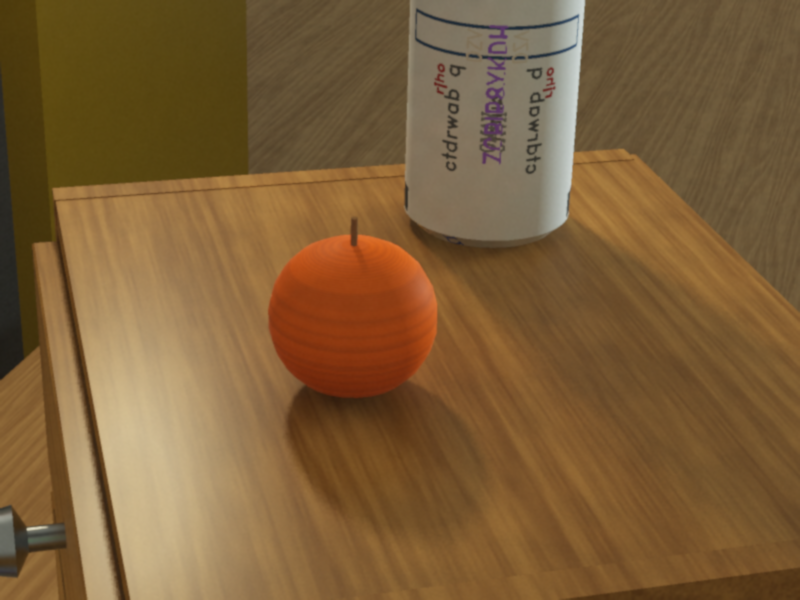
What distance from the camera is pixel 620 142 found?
3.831m

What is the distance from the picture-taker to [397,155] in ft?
12.210

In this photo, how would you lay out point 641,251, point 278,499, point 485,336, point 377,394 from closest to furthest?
1. point 278,499
2. point 377,394
3. point 485,336
4. point 641,251

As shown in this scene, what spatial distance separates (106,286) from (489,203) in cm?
16.2

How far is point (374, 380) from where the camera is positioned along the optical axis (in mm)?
582

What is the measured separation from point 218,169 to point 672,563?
1.748m

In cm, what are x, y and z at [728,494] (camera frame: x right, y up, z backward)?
(10.7, -6.3, -55.3)

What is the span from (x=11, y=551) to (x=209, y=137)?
157.1 cm

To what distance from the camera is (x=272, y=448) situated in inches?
22.50

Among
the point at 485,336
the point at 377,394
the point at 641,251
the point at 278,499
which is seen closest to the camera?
the point at 278,499

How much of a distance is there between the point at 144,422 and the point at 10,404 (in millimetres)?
852

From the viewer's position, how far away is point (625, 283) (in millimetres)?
696

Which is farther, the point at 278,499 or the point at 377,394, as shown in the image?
the point at 377,394

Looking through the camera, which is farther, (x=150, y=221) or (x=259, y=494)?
(x=150, y=221)

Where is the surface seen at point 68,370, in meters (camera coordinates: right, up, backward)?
(-0.127, -0.027, -0.650)

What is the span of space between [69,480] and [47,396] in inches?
5.86

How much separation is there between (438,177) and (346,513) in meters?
0.215

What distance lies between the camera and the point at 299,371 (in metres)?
0.586

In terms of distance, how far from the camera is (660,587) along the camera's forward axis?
50.5 centimetres

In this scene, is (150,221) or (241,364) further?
(150,221)

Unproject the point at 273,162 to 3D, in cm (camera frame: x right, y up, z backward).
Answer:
(-27.3, 29.7, -366.5)

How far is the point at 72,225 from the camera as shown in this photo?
0.735m

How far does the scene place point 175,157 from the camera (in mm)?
2075
